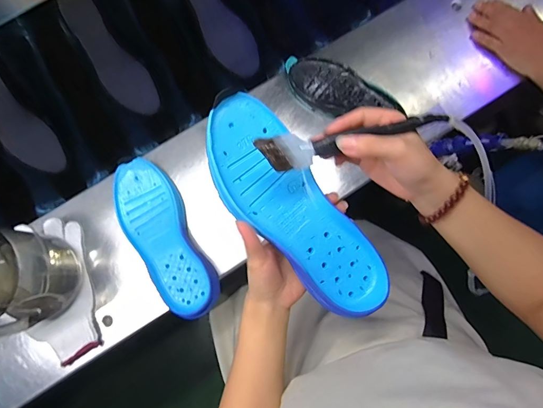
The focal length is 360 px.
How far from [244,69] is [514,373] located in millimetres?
590

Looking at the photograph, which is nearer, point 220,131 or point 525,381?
point 525,381

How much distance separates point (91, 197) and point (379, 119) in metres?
0.489

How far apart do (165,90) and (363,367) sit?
1.807ft

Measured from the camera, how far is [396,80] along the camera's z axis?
1.943ft

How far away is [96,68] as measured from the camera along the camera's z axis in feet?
2.045

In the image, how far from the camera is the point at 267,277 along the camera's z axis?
0.353m

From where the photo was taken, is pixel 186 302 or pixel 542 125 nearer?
pixel 186 302

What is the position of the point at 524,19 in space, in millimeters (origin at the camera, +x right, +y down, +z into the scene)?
(428, -311, 581)

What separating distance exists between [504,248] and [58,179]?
66.7cm

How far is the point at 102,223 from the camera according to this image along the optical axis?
60.9 centimetres

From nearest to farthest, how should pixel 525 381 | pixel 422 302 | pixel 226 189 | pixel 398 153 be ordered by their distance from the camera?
pixel 525 381, pixel 398 153, pixel 226 189, pixel 422 302

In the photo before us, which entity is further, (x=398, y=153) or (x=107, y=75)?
(x=107, y=75)

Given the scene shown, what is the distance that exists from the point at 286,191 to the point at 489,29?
507 mm

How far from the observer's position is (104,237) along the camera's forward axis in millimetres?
604

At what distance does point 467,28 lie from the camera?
0.617 meters

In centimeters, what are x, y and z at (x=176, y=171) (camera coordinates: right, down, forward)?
(-15.2, -5.2, 58.2)

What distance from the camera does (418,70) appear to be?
0.596 metres

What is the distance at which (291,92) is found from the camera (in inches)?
23.20

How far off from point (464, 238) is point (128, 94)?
57.3 cm

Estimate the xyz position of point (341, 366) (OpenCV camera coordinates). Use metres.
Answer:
(0.069, 0.160, 0.348)

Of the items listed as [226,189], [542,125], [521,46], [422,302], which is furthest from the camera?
[542,125]

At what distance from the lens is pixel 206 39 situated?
0.632 metres
